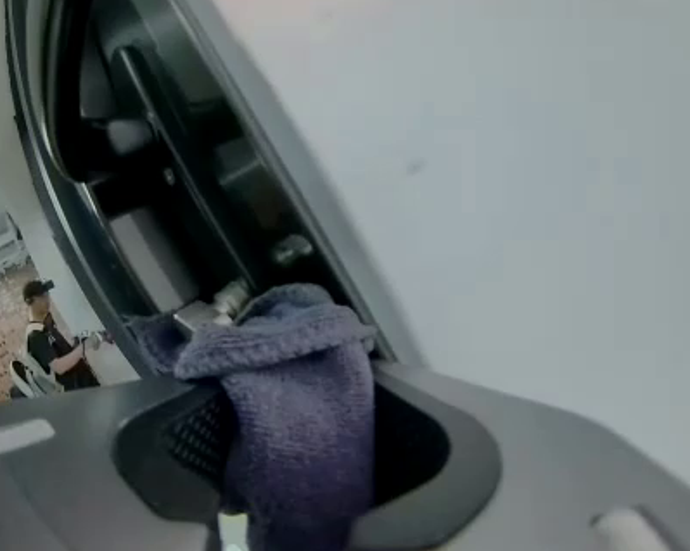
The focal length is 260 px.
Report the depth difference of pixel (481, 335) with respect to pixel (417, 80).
3.7 cm.
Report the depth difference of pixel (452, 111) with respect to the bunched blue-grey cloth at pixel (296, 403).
-2.2 cm.
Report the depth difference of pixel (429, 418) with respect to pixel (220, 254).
-2.8 cm.
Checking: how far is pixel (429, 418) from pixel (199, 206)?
11.0 cm.
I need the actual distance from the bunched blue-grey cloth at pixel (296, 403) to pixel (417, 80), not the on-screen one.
10.2 cm.
